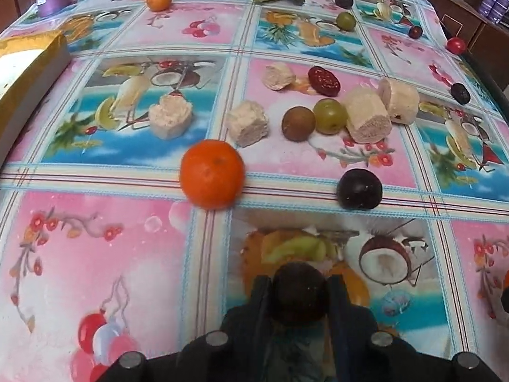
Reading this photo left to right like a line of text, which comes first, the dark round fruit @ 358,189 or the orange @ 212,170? the orange
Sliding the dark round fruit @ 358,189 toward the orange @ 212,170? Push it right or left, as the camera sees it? left
